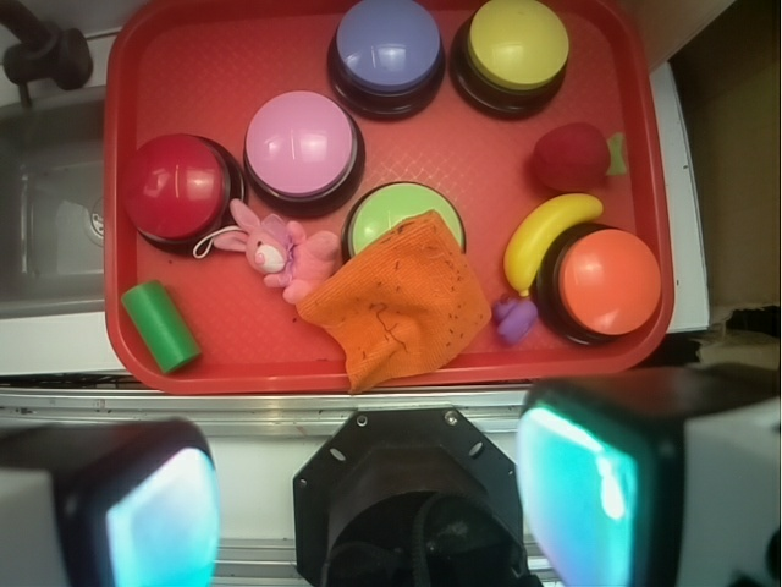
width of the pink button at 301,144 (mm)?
74 millimetres

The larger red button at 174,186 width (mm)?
76 millimetres

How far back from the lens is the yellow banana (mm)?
266 millimetres

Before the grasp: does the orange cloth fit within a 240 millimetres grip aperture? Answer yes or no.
Yes

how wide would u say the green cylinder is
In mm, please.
30 millimetres

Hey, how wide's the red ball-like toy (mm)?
51 millimetres

